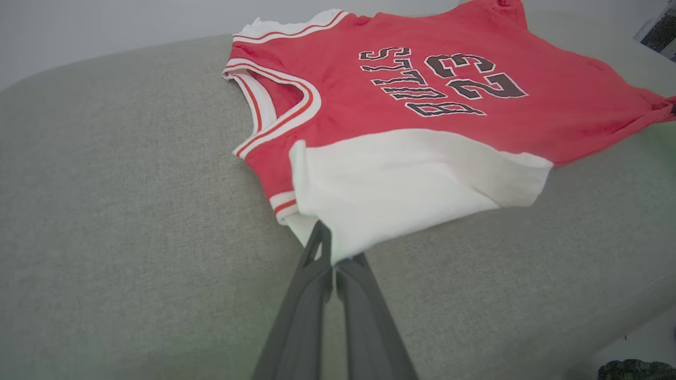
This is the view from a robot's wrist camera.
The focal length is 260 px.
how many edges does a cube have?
A cube has 12 edges.
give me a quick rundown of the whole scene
A red sleeveless jersey with white and red striped trim and the number 23 is lying on a grey fabric-like surface. White cloth is folded up at the near side, right by the tips of a dark two-finger gripper. The area behind the grey surface is pale and plain.
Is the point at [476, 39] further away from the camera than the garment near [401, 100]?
Yes.
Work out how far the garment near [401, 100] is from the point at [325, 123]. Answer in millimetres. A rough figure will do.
80
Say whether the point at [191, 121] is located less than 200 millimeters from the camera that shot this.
No.
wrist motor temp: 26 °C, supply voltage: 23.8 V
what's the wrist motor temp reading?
The wrist motor temperature is 26 °C.
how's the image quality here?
It's a bit hazy and low in contrast, but the main things are still easy to make out.
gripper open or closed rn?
Closed, or very nearly
